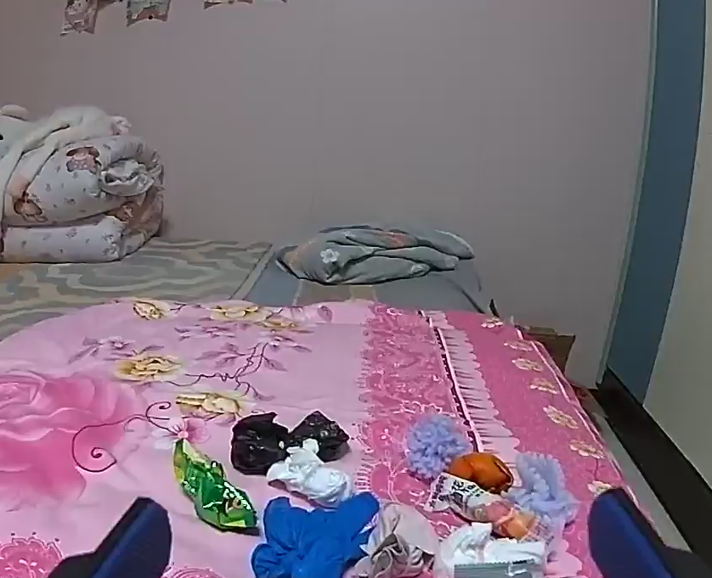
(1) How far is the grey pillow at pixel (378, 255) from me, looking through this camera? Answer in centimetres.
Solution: Around 146.9 centimetres.
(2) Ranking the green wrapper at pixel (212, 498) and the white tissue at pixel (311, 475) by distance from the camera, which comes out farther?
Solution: My answer is the white tissue.
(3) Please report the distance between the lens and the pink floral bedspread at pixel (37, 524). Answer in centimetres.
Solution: Looks like 34.5 centimetres.
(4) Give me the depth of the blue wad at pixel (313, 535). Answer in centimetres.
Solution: 35.0 centimetres from the camera.
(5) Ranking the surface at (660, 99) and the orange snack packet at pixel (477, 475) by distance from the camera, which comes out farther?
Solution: It would be the surface at (660, 99).
